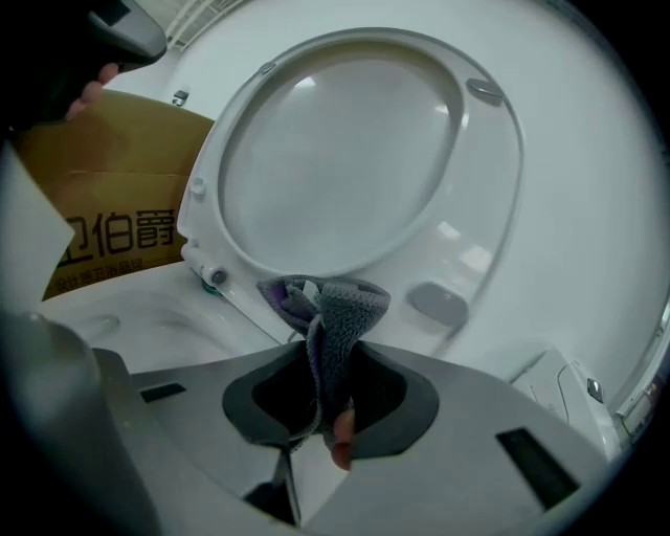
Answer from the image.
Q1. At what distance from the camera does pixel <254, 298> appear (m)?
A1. 0.162 m

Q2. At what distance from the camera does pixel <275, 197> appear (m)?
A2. 0.143 m

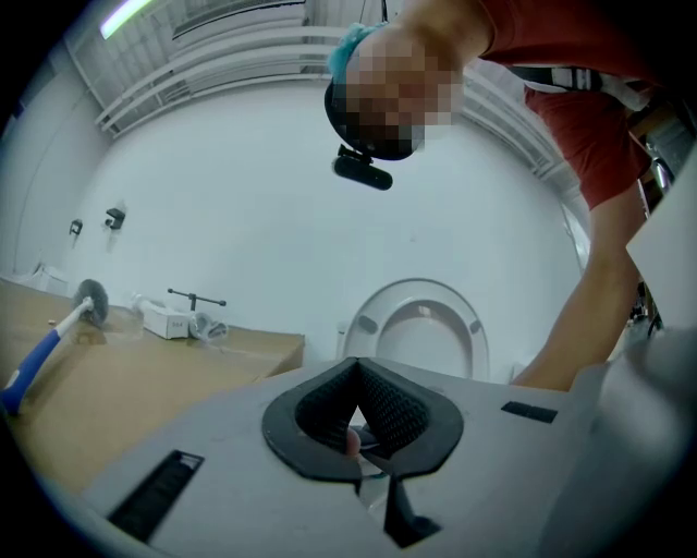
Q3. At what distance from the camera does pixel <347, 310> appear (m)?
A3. 0.543 m

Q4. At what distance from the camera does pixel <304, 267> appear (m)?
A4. 0.557 m

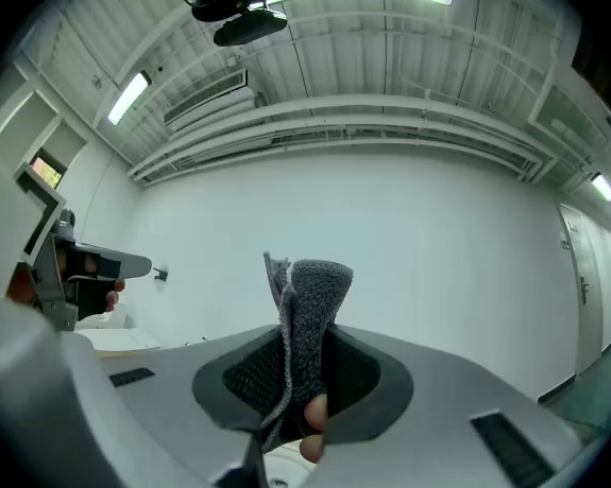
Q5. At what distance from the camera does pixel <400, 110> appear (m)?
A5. 1.105 m

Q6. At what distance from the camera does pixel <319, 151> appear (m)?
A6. 1.532 m

